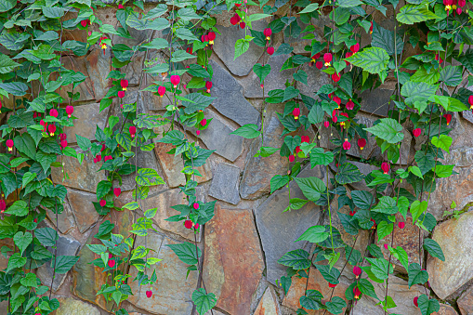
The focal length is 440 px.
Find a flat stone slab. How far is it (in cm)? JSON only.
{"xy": [226, 184], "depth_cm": 98.0}
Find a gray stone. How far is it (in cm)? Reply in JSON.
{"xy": [285, 223], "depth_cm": 96.0}
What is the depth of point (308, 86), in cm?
95.4
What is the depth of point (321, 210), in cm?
94.8
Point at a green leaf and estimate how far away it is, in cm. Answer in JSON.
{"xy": [371, 59], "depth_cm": 82.5}
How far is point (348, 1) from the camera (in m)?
0.827
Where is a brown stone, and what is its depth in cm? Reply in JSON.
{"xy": [168, 212], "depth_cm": 98.8}
